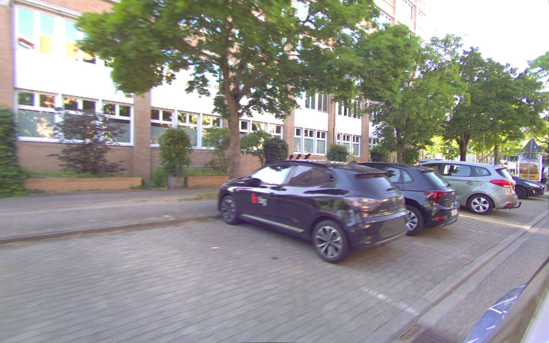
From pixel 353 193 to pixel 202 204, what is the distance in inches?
182

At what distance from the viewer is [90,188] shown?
10015 mm

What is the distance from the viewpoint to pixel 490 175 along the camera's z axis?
871 cm

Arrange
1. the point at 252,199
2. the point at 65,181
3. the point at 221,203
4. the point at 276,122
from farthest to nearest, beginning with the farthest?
the point at 276,122
the point at 65,181
the point at 221,203
the point at 252,199

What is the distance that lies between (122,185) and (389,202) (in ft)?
32.1

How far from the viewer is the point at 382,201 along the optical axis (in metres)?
4.07

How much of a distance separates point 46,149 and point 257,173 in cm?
1232

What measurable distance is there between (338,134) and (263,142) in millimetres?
11493

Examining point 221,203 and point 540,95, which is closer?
point 221,203

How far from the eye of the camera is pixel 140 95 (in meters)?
7.69

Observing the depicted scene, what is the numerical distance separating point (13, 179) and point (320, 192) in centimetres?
894

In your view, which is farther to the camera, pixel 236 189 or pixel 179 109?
pixel 179 109

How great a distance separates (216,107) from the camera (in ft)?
39.3

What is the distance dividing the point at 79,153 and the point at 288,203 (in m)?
10.0

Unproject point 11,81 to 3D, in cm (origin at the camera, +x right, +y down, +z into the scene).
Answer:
(-1080, -348, 1181)

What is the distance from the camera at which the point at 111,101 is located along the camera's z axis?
48.5 ft

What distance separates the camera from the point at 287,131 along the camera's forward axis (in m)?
22.0

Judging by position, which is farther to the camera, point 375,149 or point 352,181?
point 375,149

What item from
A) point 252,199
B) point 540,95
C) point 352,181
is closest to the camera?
point 352,181

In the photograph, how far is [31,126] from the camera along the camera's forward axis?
42.0 feet

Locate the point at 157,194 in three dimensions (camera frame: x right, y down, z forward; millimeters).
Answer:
(-3797, 842, 9474)

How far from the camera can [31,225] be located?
16.0 ft

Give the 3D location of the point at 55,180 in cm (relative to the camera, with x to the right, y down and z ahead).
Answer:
(-706, 39, 929)
